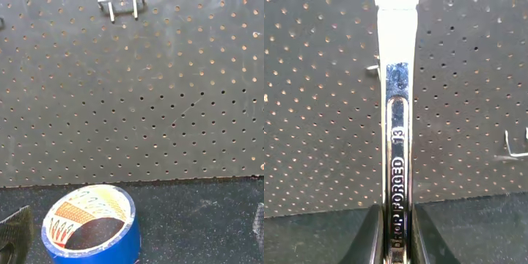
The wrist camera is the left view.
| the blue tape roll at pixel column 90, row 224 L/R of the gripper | left |
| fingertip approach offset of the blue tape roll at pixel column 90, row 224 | 127 millimetres |
